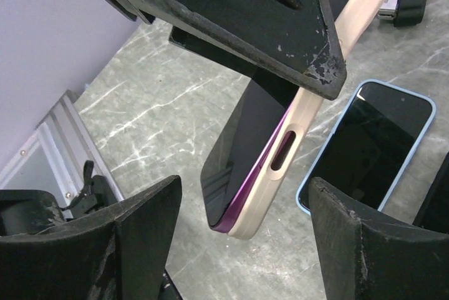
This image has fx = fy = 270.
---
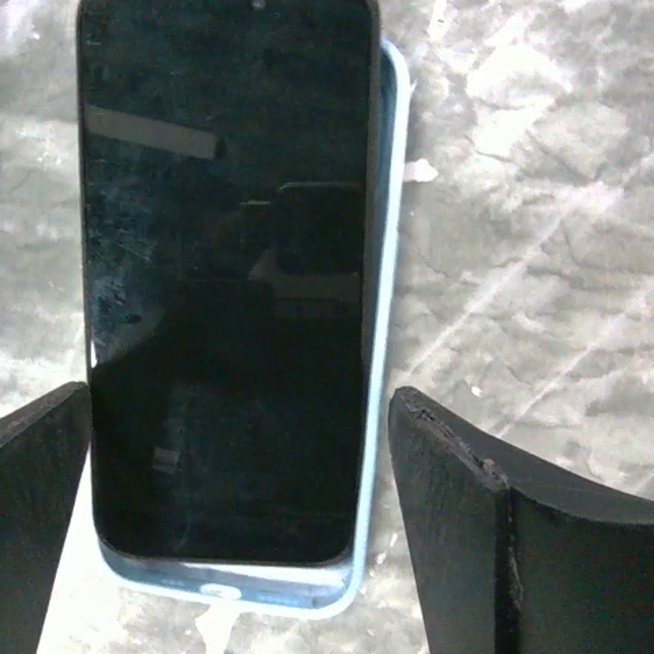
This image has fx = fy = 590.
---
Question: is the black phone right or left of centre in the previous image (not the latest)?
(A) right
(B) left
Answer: A

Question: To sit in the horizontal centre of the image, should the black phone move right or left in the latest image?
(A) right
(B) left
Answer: A

